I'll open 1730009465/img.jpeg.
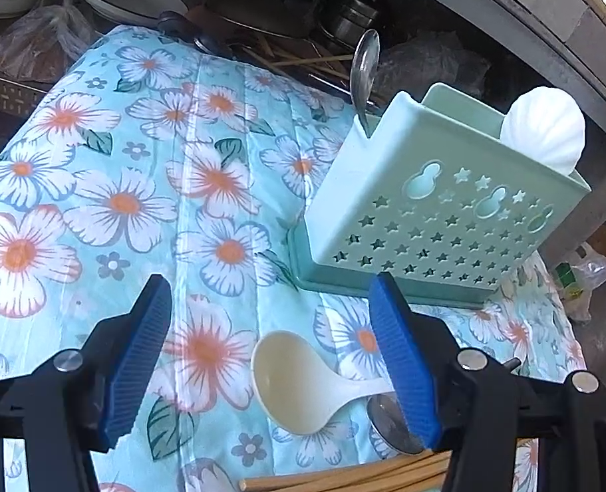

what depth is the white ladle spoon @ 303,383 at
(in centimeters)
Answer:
Maybe 20.9 centimetres.
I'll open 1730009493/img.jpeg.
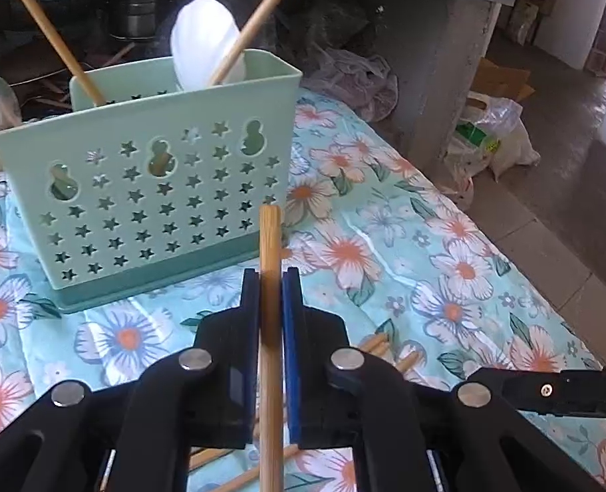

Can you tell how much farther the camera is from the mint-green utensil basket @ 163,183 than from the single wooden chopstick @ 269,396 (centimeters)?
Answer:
My estimate is 11.7 centimetres.
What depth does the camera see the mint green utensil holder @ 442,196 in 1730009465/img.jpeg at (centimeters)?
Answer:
Approximately 23.0 centimetres.
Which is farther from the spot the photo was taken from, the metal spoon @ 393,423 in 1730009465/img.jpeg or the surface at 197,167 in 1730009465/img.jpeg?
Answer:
The surface at 197,167 in 1730009465/img.jpeg is the more distant one.
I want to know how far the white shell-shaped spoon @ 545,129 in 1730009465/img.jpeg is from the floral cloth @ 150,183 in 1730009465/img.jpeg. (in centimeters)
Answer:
Estimated: 26.7 centimetres.
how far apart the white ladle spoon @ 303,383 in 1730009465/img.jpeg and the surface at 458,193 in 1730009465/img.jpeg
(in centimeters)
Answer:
The distance is about 13.9 centimetres.
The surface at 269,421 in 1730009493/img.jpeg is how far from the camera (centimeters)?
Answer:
Looks like 11.1 centimetres.
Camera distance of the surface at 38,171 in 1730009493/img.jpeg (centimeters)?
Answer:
Close to 17.9 centimetres.
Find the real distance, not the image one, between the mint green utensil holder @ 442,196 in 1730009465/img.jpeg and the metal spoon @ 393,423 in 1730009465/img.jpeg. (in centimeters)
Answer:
The distance is about 13.3 centimetres.
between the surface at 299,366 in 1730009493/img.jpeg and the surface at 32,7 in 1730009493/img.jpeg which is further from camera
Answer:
That would be the surface at 32,7 in 1730009493/img.jpeg.
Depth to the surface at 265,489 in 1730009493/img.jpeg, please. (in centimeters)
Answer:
The camera is 10.4 centimetres from the surface at 265,489 in 1730009493/img.jpeg.
